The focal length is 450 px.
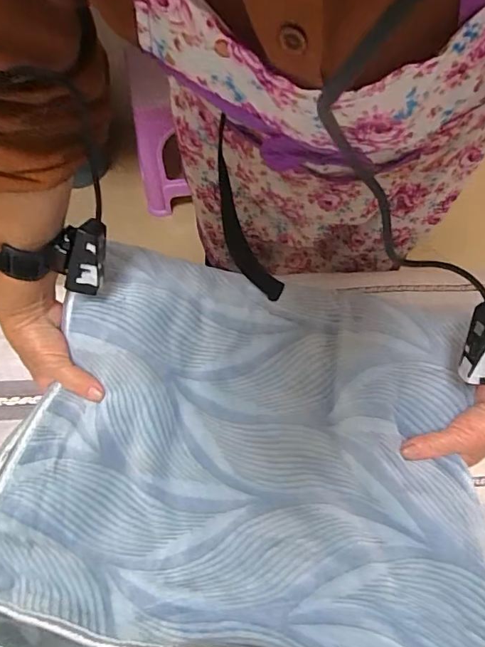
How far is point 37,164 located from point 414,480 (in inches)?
15.95

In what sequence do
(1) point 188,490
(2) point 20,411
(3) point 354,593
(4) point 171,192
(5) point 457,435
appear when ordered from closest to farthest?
(3) point 354,593, (5) point 457,435, (1) point 188,490, (2) point 20,411, (4) point 171,192

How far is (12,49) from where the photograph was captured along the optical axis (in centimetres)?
28.5

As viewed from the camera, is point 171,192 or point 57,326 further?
point 171,192

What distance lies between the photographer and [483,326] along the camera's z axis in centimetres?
35.7

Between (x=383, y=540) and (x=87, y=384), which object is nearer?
(x=383, y=540)

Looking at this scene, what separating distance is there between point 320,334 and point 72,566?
346 millimetres

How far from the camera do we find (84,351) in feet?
1.636

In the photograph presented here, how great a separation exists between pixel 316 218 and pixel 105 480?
1.308 feet

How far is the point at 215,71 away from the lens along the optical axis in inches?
11.31

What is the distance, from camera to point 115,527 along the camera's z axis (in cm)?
44.6

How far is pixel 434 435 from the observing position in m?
0.411

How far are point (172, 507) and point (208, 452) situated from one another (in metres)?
0.065

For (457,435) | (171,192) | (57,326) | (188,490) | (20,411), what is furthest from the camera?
(171,192)

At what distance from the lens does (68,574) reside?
1.382 ft

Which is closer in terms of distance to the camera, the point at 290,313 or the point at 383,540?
the point at 383,540

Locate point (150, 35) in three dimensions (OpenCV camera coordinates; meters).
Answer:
(-0.050, -0.163, 0.290)

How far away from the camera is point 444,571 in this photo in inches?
13.56

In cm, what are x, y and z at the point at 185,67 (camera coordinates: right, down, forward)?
(-3.2, -15.2, 29.9)

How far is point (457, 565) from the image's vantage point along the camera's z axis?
343 mm

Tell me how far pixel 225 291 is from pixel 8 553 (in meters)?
0.341

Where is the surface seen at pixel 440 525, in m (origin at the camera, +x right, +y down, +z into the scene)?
(0.177, 0.182, 0.364)

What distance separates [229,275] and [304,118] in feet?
0.994
